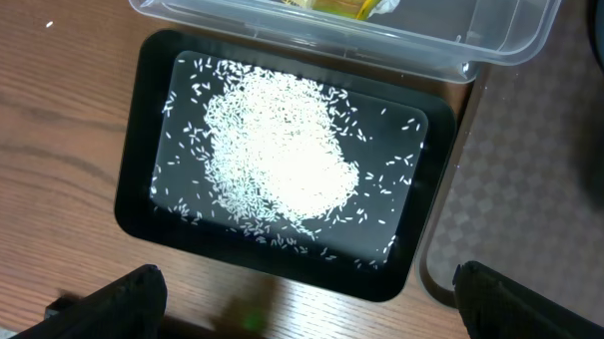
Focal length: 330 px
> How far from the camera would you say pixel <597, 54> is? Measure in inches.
11.0 inches
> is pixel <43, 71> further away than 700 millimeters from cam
no
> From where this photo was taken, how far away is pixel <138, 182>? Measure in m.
0.314 meters
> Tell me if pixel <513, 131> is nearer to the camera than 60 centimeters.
yes
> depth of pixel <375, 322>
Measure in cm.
33.5 centimeters
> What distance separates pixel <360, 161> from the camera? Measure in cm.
30.7 centimeters
